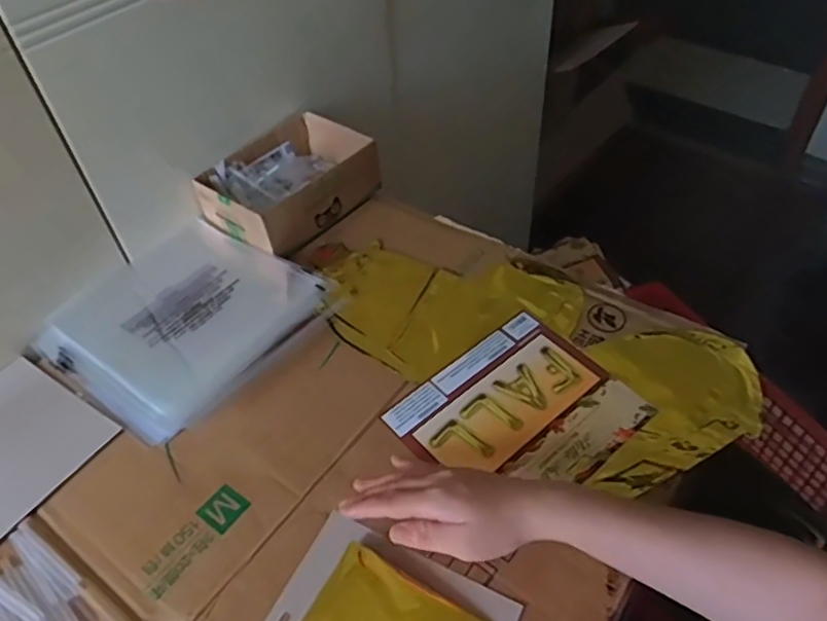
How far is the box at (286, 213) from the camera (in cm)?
77.0
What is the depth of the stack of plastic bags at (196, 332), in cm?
66.7
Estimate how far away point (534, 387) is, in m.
0.576
